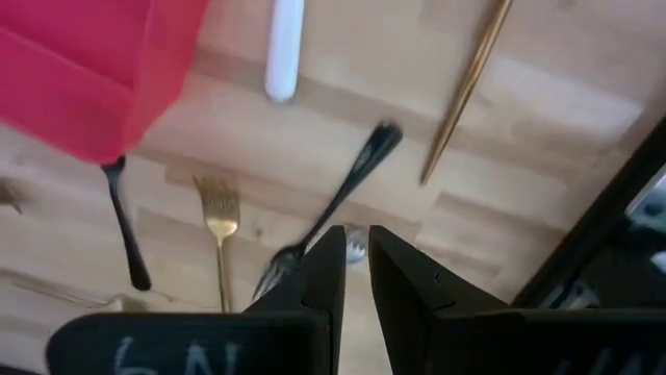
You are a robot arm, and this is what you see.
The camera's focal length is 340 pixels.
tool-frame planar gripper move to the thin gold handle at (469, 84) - 0.068 meters to the right and 0.041 meters up.
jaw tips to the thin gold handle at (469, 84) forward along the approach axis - 0.106 meters.
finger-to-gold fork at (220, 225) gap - 0.179 meters.
